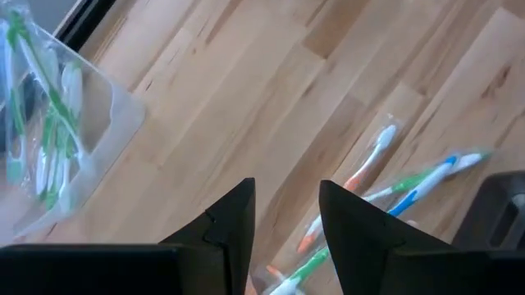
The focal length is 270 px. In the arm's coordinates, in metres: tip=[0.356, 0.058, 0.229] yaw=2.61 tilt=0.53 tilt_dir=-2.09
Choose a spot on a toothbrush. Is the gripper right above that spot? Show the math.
Toothbrush: at (438, 174)
Going straight down, the gripper lands at: (274, 197)
Gap right in the image ≈ 0.184 m
Gap up in the image ≈ 0.025 m
Image right, in the arm's axes = (cos(yaw), sin(yaw)) = (cos(2.61), sin(2.61)) = (-0.862, 0.507)
Image up, in the arm's axes = (-sin(yaw), cos(yaw)) = (-0.507, -0.862)
Move = gap right × image right + gap up × image up = 0.184 × (-0.862, 0.507) + 0.025 × (-0.507, -0.862) = (-0.171, 0.072) m
Target = tip + move = (0.356, 0.058) + (-0.171, 0.072) = (0.185, 0.130) m
Distance to move = √((-0.171)² + 0.072²) = 0.186 m
Lined up (within 0.02 m)? 0.186 ≥ 0.02, so no
